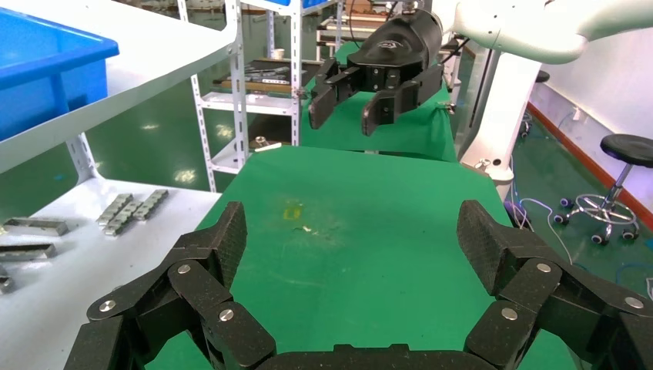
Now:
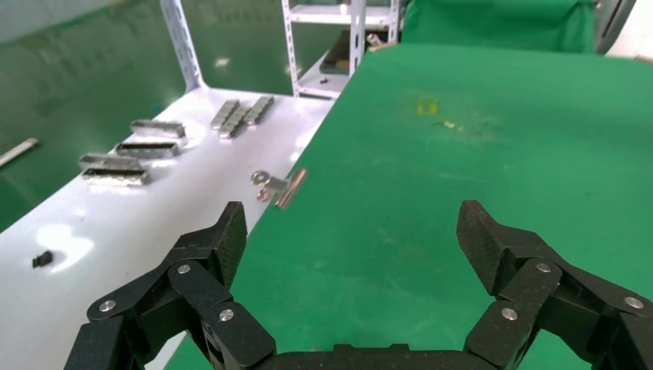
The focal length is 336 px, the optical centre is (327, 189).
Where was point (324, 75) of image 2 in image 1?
hidden
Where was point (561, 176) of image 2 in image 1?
[384, 278]
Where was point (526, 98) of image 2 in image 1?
[375, 201]
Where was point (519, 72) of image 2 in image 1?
[376, 176]
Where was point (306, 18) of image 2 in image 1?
[216, 106]
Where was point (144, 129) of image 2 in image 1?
[19, 228]
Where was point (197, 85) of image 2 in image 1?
[92, 176]
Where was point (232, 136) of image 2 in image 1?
[117, 233]
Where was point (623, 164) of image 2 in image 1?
[432, 263]
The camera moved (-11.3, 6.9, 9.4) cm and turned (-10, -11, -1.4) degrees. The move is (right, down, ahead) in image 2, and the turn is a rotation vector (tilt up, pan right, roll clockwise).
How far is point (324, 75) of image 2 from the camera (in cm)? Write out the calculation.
Same point in image 1: hidden, so can't triangulate
Depth ≈ 177.3 cm
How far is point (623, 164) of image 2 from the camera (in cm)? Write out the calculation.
Same point in image 1: (432, 263)
Lens distortion: small
Without the rotation = (432, 263) rotated by (10, 11, 1.4) degrees = (503, 210)
Parallax in x = 503 - 623 = -120 px
Pixels from centre = 503 - 327 = 176 px
Depth = (focal length * move right - pixels from centre * move ahead) / parallax = (336 * (-11.3) - 176 * 9.4) / (-120) = (-3796.8 - 1654.4) / (-120) = -5451.2 / (-120) = 45.4 cm
